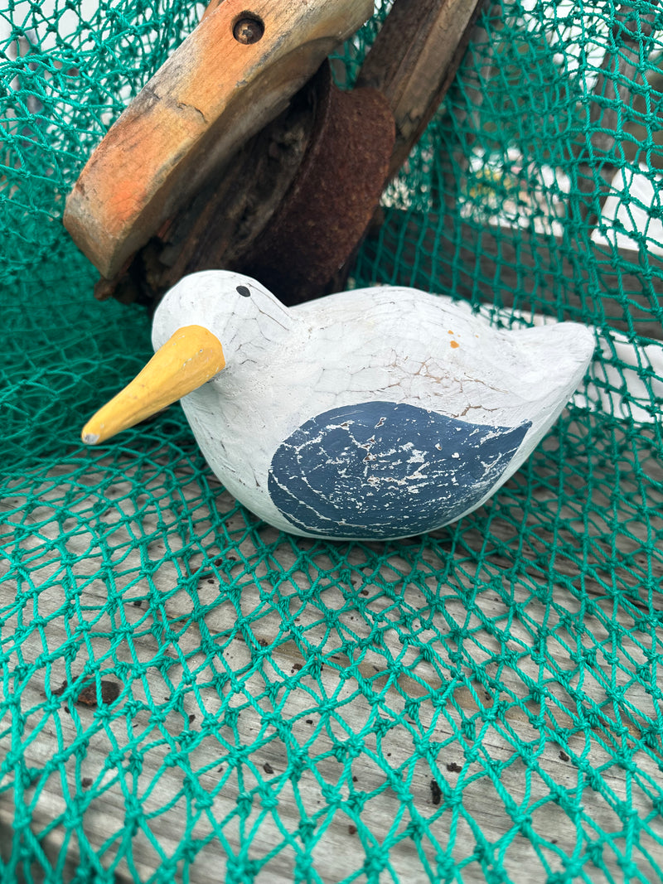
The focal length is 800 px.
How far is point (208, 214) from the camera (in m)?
0.366
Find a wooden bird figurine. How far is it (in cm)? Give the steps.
Location: (351, 401)
Edge pixels: (118, 394), (556, 416)
Span in the image = sqrt((556 - 118)^2 + (416 - 394)^2) = 439 px
True span ≈ 16.5 cm
Depth = focal length * true span / span in the image = 800 * 16.5 / 439 = 30.1 cm
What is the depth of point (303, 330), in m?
0.303
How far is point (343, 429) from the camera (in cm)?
29.2
